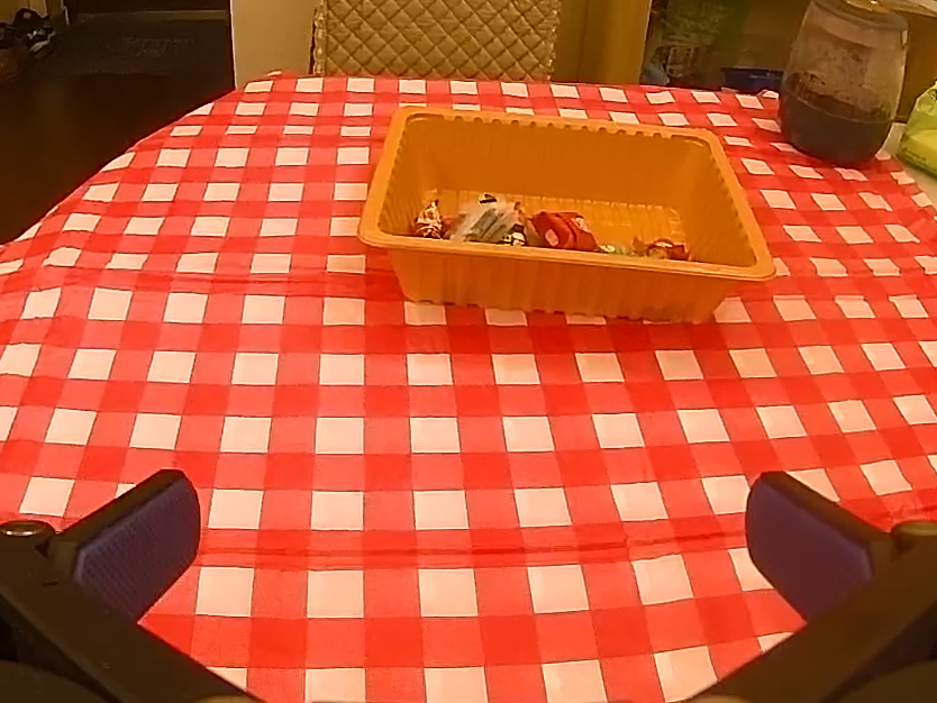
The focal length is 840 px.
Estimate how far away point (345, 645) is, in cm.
36.7
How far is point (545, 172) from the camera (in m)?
0.702
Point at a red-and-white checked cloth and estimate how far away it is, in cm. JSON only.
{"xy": [448, 504], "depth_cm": 44.2}
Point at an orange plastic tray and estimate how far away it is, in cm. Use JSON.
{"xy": [629, 180], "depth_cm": 70.1}
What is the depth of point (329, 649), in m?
0.364
